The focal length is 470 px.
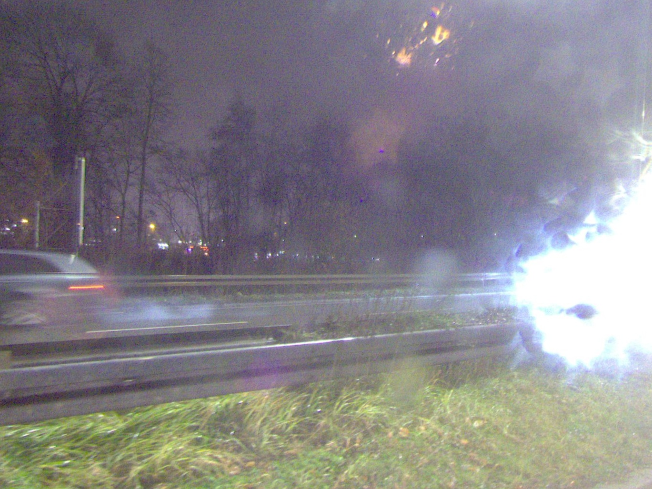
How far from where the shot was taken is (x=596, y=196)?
3696 centimetres

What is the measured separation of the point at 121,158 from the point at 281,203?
40.9ft

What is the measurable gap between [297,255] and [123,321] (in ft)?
42.4

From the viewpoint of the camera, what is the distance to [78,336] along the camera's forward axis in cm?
920

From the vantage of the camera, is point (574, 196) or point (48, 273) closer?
point (48, 273)

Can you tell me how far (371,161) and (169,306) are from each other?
41.2 meters

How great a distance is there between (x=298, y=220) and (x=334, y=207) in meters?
2.12

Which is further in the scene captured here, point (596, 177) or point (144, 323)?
point (596, 177)

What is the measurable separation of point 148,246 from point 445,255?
48.6 feet

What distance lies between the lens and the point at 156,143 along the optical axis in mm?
36244

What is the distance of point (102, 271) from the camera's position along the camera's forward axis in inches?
375

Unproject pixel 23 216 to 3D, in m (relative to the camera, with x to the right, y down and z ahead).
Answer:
(-8.03, -0.70, 12.71)

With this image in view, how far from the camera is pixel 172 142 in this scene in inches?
1729

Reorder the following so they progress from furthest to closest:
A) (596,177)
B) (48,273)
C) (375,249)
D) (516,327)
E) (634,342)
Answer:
(596,177)
(375,249)
(48,273)
(634,342)
(516,327)

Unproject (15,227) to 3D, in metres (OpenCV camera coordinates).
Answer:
(-8.15, -0.42, 12.56)

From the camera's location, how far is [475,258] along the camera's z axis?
2670cm

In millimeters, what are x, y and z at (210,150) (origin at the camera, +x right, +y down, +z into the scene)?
(-10095, -7924, 41461)

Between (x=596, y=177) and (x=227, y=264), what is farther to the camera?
(x=596, y=177)

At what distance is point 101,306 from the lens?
372 inches

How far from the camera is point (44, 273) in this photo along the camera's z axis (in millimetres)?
8938

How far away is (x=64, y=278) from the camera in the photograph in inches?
357

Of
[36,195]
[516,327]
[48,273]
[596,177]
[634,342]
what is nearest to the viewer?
[516,327]

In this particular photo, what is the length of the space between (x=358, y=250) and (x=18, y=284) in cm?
1628
